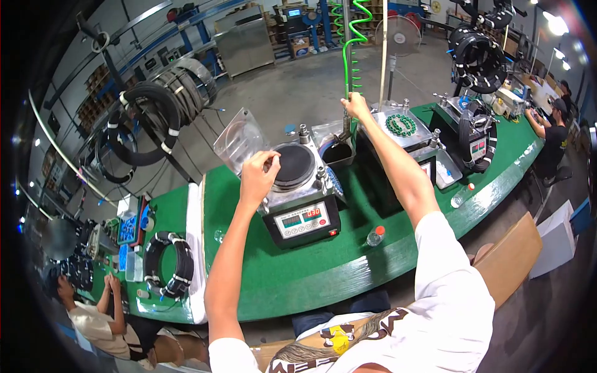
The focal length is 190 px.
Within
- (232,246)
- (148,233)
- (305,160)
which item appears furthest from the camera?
(148,233)

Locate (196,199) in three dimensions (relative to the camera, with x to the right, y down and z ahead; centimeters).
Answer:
(-59.5, 13.5, 85.9)

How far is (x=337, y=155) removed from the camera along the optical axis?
760mm

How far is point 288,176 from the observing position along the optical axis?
50.7 cm

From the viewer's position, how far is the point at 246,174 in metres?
0.414

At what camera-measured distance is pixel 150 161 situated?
2.131 feet

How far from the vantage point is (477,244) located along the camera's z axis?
105.2 cm

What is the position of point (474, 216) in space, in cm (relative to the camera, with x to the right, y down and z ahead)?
(68.4, 17.9, 56.8)

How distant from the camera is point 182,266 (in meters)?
0.585

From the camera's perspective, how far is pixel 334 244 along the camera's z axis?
637 mm

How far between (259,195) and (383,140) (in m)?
0.306

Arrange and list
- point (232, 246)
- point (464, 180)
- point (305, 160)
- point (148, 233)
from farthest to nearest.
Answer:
point (148, 233) > point (464, 180) > point (305, 160) > point (232, 246)

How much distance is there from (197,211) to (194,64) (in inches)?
27.32

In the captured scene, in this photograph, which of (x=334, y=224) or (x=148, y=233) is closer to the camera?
(x=334, y=224)

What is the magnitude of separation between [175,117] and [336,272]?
32.55 inches

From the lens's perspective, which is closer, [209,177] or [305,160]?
[305,160]

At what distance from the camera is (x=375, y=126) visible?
440mm

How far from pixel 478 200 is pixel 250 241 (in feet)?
3.318

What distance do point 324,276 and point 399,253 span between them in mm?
271

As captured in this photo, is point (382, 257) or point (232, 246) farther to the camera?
point (382, 257)

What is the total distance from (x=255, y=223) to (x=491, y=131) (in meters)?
1.110

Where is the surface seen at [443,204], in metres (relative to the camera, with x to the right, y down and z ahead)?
(0.542, 0.126, 0.638)

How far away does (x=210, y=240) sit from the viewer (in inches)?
27.52
